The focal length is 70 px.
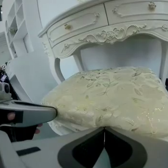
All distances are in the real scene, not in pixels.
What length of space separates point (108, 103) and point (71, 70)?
41.41 inches

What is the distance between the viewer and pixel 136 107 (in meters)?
0.090

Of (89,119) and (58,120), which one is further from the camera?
(58,120)

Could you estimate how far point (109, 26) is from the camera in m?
0.285

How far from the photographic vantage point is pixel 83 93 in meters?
0.157

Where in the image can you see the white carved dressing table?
(127,18)

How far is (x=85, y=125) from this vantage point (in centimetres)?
11.7

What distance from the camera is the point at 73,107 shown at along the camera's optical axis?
13.6 centimetres

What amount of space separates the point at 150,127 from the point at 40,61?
4.098 feet

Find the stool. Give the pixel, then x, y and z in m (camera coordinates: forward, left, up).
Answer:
[115,98], at (0.116, -0.053, -0.026)

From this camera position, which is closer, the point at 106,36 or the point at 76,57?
the point at 106,36

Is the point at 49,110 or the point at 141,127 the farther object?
the point at 49,110

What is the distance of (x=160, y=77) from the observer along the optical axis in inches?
19.53

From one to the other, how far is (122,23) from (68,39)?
0.965 feet

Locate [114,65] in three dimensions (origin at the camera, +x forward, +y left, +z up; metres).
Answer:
(0.783, -0.341, 0.219)

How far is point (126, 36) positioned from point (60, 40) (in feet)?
1.209

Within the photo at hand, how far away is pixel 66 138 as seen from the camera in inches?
2.61

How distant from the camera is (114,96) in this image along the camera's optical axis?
0.119 metres

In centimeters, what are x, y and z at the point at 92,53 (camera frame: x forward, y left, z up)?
(82.4, -8.9, 36.0)
